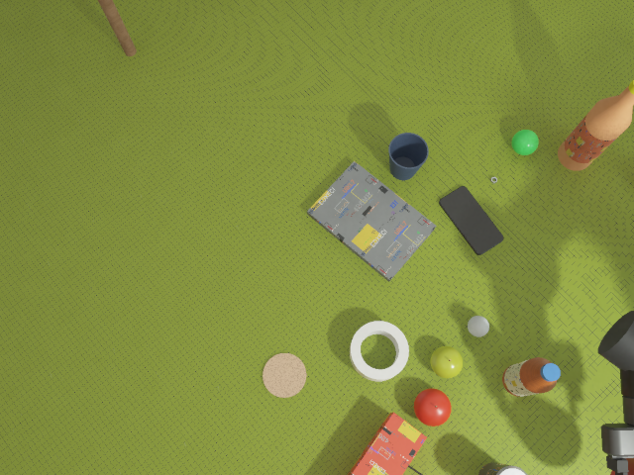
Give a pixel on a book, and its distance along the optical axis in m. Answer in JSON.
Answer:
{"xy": [371, 221], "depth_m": 1.318}

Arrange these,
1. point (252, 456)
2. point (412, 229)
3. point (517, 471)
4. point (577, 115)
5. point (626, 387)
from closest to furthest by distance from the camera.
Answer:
point (626, 387) < point (517, 471) < point (252, 456) < point (412, 229) < point (577, 115)

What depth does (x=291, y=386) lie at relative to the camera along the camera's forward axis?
4.032 feet

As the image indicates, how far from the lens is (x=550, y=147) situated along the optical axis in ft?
4.557

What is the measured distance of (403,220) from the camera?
1.318m

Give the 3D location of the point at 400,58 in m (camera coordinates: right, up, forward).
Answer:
(0.199, 0.425, 1.459)

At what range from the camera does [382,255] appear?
1295 mm

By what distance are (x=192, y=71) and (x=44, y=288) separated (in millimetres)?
594

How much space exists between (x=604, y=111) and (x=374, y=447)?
2.540ft

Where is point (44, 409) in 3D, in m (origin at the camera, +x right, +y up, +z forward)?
(-0.542, -0.341, 1.221)

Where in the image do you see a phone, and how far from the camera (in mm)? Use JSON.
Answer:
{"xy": [471, 220], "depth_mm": 1329}

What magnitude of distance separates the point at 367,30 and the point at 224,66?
355 mm

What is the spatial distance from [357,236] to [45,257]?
0.669 meters

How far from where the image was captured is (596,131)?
1214mm

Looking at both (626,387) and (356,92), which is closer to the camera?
(626,387)

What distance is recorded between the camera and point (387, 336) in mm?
1256

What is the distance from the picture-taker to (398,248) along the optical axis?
129.9cm

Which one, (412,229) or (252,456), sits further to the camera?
(412,229)

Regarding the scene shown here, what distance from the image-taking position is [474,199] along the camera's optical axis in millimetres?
1343
